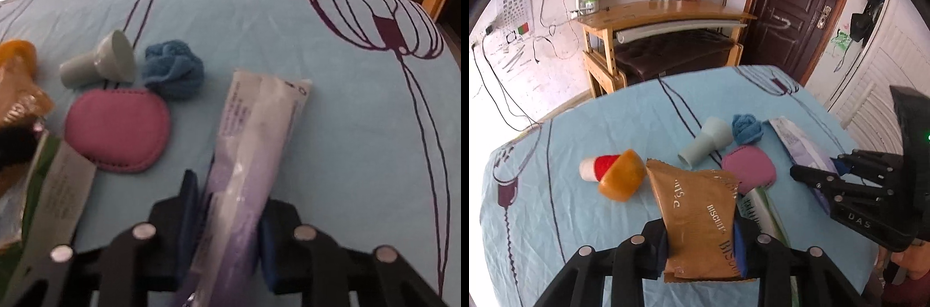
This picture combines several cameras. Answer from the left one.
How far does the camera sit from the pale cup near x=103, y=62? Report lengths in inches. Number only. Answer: 5.8
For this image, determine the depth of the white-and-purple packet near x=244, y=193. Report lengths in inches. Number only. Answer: 3.9
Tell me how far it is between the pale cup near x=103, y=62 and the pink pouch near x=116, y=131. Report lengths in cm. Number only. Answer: 4.4
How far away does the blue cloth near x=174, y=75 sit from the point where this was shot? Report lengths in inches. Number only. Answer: 5.4
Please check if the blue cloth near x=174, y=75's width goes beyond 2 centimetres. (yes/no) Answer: Yes.
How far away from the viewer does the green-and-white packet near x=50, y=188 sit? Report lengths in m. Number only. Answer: 0.106
